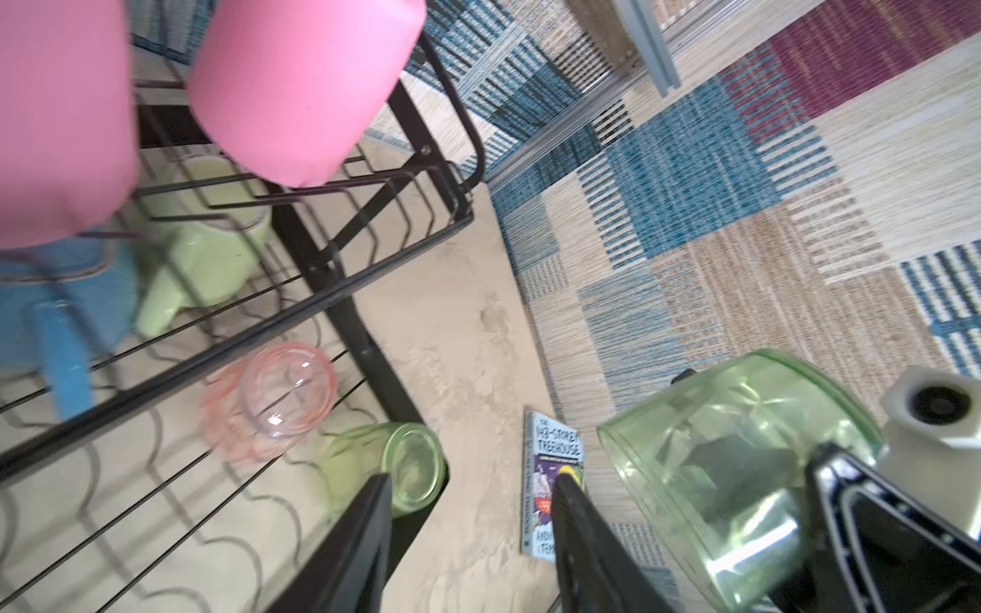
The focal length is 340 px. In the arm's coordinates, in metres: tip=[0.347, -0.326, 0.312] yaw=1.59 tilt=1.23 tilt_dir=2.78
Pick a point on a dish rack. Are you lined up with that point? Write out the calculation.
Dish rack: at (138, 524)
Where the gripper would land if lowered straight down: (209, 526)
Offset right in the image ≈ -0.042 m
Offset up in the image ≈ 0.001 m
Image right, in the arm's axes = (cos(yaw), sin(yaw)) = (cos(1.59), sin(1.59)) = (-0.019, 1.000)
Image up, in the arm's axes = (-sin(yaw), cos(yaw)) = (-1.000, -0.019)
Move = offset right · image right + offset up · image up = -0.042 · (-0.019, 1.000) + 0.001 · (-1.000, -0.019) = (0.000, -0.042) m
Goal = tip + move = (0.347, -0.326) + (0.000, -0.042) = (0.347, -0.368) m
Length of the move = √(0.000² + (-0.042)²) = 0.042 m
Lined up (within 0.02 m)? 0.042 ≥ 0.02, so no
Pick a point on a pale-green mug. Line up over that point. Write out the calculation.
Pale-green mug: at (206, 248)
Where the gripper would land if lowered straight down: (209, 526)
Offset right in the image ≈ -0.078 m
Offset up in the image ≈ 0.139 m
Image right, in the arm's axes = (cos(yaw), sin(yaw)) = (cos(1.59), sin(1.59)) = (-0.019, 1.000)
Image up, in the arm's axes = (-sin(yaw), cos(yaw)) = (-1.000, -0.019)
Move = offset right · image right + offset up · image up = -0.078 · (-0.019, 1.000) + 0.139 · (-1.000, -0.019) = (-0.138, -0.081) m
Goal = tip + move = (0.347, -0.326) + (-0.138, -0.081) = (0.209, -0.407) m
Length of the move = √((-0.138)² + (-0.081)²) = 0.160 m
Lined up before the move (within 0.02 m)? 0.160 ≥ 0.02, so no
